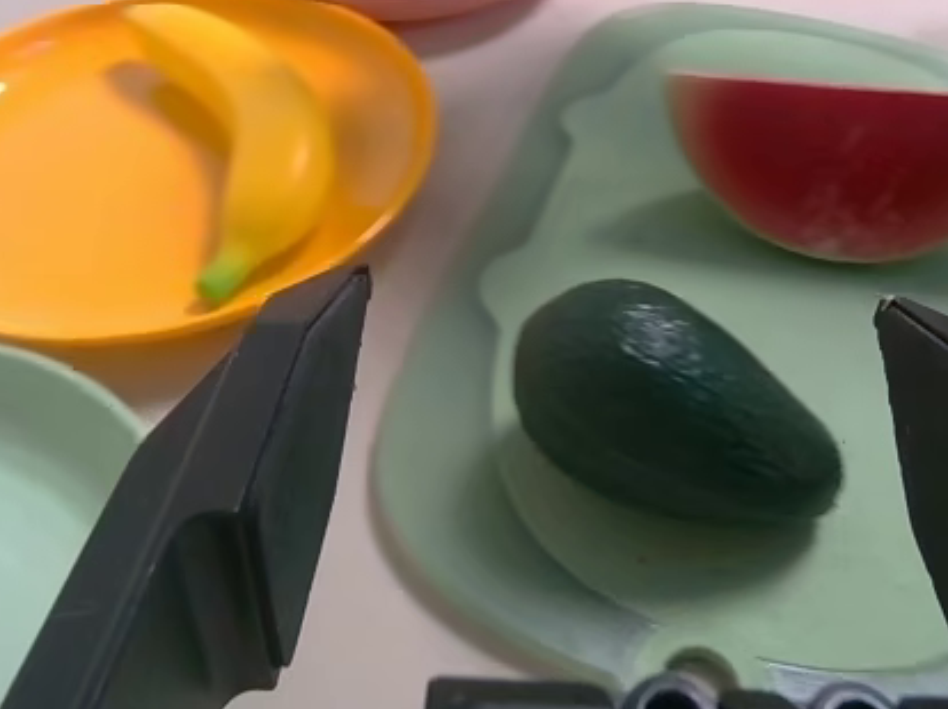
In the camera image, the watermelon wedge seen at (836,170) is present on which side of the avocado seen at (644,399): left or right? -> Right
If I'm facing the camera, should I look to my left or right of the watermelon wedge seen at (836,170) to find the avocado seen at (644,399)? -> Right
